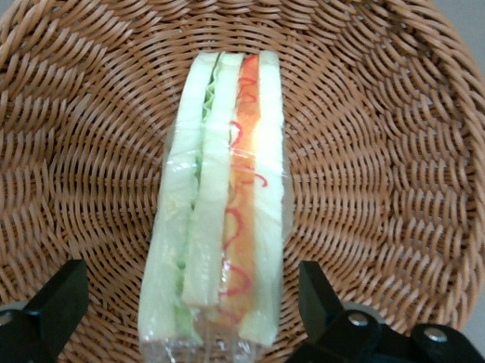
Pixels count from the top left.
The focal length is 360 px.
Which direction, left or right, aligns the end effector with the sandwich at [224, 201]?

right

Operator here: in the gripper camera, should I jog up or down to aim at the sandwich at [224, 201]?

up

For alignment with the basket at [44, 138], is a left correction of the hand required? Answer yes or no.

yes

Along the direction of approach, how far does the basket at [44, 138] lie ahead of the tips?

about 6.5 centimetres

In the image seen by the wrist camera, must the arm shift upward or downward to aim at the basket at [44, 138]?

up

